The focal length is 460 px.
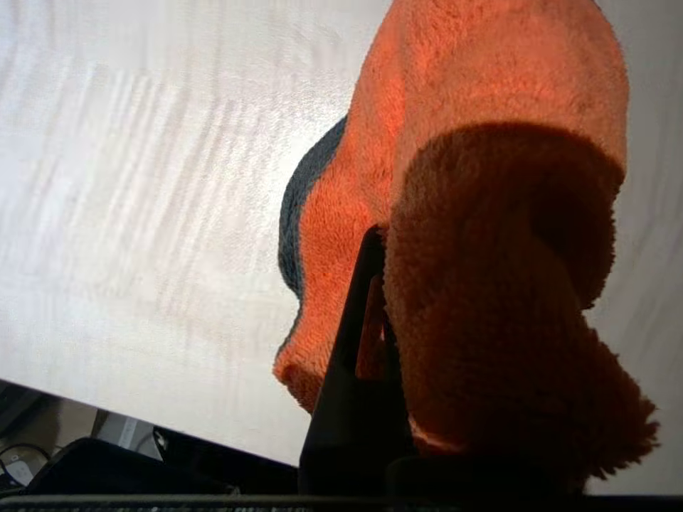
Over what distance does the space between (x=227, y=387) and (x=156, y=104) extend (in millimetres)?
175

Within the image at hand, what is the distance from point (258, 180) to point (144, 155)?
0.07 m

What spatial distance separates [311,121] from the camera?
271mm

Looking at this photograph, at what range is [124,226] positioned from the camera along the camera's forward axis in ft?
0.96

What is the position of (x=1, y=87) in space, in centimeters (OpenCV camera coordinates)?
(-20.6, -10.3, 29.7)

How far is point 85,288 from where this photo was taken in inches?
11.72

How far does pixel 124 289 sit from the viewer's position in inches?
11.58

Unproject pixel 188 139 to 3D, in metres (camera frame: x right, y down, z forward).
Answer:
(-0.090, -0.069, 0.282)

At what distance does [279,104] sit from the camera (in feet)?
0.90

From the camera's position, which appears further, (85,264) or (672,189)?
(85,264)

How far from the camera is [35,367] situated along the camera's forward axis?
0.31 meters

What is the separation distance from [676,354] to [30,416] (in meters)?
1.19

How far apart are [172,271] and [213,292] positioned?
2.8 cm

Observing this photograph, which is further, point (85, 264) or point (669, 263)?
point (85, 264)

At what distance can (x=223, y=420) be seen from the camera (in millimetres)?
289

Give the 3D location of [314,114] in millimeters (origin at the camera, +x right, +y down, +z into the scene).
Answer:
(-16, -83, 270)

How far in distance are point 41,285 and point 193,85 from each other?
156 mm

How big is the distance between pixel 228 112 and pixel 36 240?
0.14 meters

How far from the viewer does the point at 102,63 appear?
287 mm

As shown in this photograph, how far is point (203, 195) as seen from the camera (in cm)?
28.3

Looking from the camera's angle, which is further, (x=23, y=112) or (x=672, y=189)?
(x=23, y=112)
